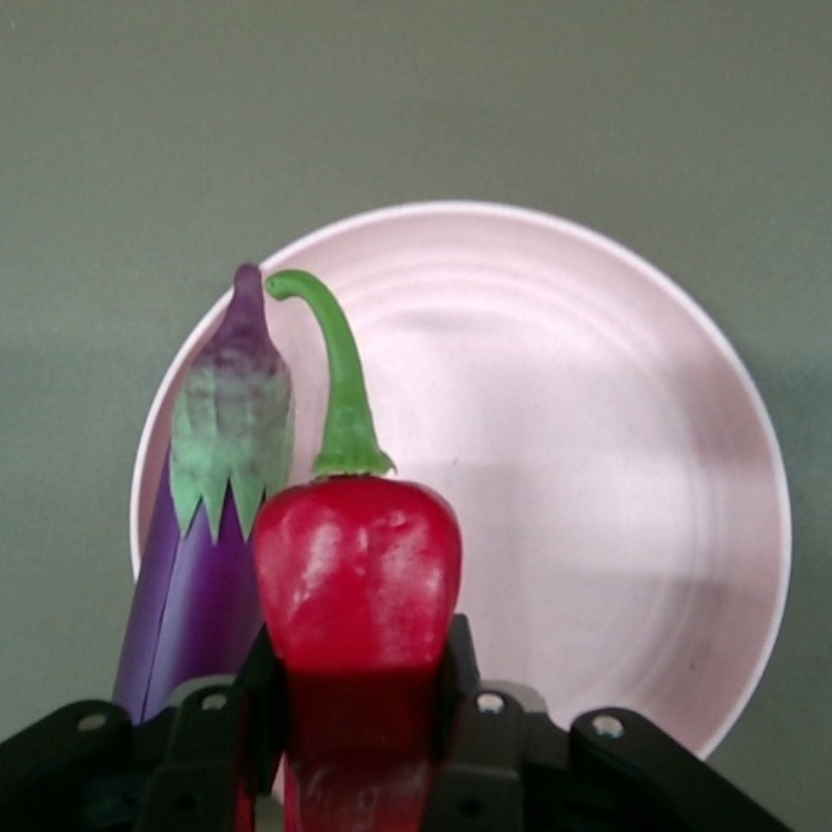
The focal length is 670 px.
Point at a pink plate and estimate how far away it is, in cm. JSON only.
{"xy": [552, 385], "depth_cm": 21.6}
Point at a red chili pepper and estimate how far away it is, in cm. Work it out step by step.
Position in the image: (356, 546)
Endpoints: (255, 551), (460, 551)
Size in the image = 460 − 255 = 205 px
True size ≈ 3.9 cm
Distance = focal length × true size ÷ size in the image = 670 × 3.9 ÷ 205 = 12.7 cm
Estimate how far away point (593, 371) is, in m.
0.212
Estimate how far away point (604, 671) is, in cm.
21.2
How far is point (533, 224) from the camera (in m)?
0.195
